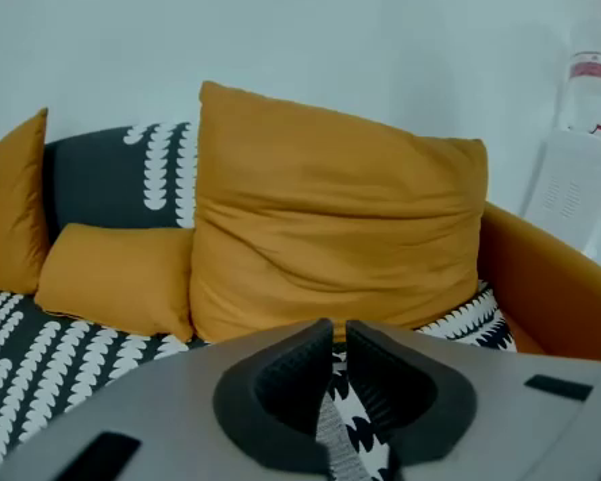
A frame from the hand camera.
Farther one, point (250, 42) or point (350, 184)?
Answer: point (250, 42)
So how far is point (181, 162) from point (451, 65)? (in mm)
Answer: 629
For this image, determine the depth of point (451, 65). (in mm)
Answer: 296
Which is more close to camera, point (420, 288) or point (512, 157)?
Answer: point (420, 288)
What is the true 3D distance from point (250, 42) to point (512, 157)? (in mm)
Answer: 821
